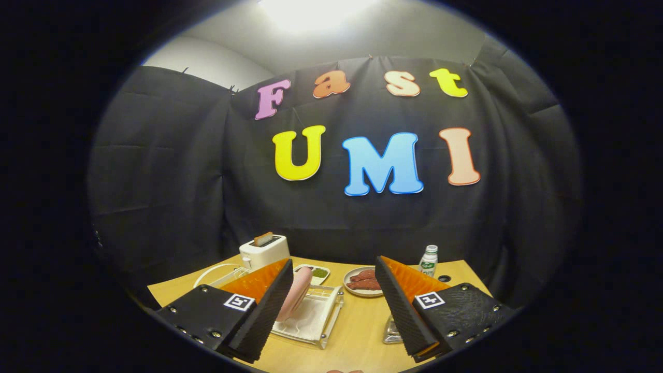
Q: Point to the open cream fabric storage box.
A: not in the image
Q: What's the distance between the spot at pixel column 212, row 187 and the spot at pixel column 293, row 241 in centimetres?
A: 64.7 centimeters
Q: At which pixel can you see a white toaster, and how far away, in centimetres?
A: column 264, row 251, 54.3 centimeters
